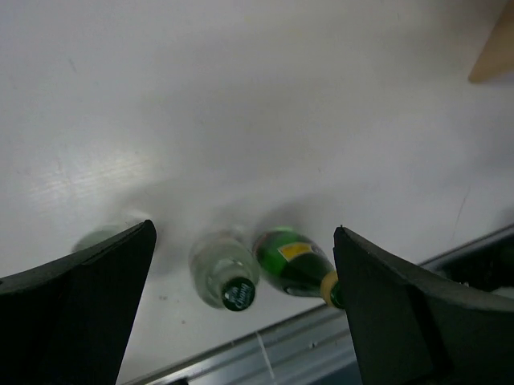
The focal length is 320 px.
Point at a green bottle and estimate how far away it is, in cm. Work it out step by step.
Pixel: (295, 265)
Edge pixels: (290, 293), (315, 243)
Size in pixels = √((315 - 290)² + (293 - 243)²) = 56 px
Actual size ≈ 5.5 cm
Distance = focal length · actual size / size in pixels = 320 · 5.5 / 56 = 31.4 cm
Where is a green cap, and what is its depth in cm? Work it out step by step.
Pixel: (238, 292)
Edge pixels: (238, 277), (238, 310)
Size in pixels = 310 - 277 = 33 px
Actual size ≈ 2.5 cm
Distance = focal length · actual size / size in pixels = 320 · 2.5 / 33 = 24.2 cm
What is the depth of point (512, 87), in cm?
52.4
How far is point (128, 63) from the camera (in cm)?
37.7
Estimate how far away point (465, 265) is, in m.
0.485
